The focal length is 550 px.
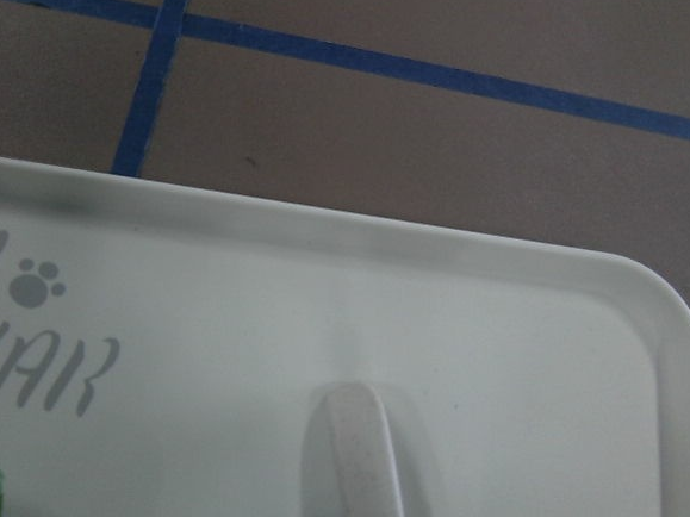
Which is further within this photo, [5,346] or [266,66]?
[266,66]

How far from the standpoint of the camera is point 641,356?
0.189 metres

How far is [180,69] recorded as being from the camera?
0.201 m

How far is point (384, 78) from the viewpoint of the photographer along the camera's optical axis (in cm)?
21.2

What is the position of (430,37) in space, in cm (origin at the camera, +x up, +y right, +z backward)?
(8.7, 3.4, -22.0)

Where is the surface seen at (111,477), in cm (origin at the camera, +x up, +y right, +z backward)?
(-6.3, -6.7, -15.7)

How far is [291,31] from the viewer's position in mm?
213

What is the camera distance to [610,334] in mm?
190

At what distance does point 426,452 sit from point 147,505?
8.4 centimetres

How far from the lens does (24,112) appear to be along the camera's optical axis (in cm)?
18.9

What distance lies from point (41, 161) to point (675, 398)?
22.4 cm

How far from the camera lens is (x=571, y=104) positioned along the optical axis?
21.9cm

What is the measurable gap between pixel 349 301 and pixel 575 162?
10.3 cm

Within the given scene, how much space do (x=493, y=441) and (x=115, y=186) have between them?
0.470 feet

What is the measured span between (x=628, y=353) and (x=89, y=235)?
183 mm

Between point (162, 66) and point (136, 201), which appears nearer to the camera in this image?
point (136, 201)

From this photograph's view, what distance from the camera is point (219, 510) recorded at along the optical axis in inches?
6.23

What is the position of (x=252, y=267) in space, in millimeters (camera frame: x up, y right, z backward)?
(-3, -30, -181)

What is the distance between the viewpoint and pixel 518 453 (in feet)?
0.570

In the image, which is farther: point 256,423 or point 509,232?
point 509,232
